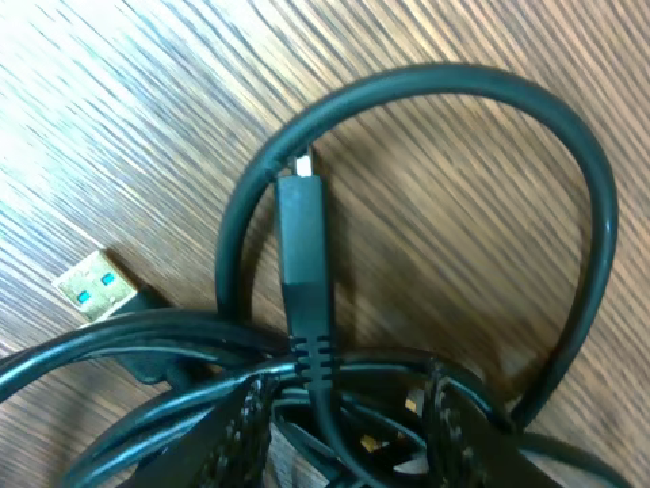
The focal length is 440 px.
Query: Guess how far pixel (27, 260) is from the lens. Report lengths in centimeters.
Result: 10.4
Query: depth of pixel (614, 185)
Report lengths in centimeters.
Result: 10.2
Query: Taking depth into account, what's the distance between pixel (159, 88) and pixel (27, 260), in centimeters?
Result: 5.0
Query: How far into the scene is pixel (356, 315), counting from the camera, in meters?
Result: 0.113
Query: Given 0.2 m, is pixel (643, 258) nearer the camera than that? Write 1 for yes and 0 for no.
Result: 1
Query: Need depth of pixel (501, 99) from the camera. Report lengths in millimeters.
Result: 94
